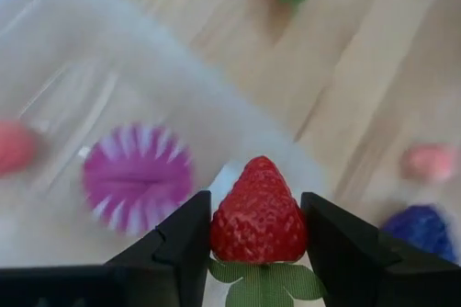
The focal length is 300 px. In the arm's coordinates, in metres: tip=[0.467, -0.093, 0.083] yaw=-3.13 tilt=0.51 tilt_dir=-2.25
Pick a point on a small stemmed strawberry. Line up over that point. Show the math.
Small stemmed strawberry: at (259, 227)
Where the gripper would land: (261, 208)
Gap right in the image ≈ -0.011 m
Gap up in the image ≈ -0.002 m
Image right, in the arm's axes = (cos(yaw), sin(yaw)) = (cos(-3.13), sin(-3.13)) = (-1.000, -0.012)
Image up, in the arm's axes = (-sin(yaw), cos(yaw)) = (0.012, -1.000)
Move = gap right × image right + gap up × image up = -0.011 × (-1.000, -0.012) + (-0.002) × (0.012, -1.000) = (0.011, 0.002) m
Goal = tip + move = (0.467, -0.093) + (0.011, 0.002) = (0.478, -0.091) m
Distance to move = √(0.011² + 0.002²) = 0.011 m
Already lined up (within 0.02 m)? 0.011 < 0.02, so yes
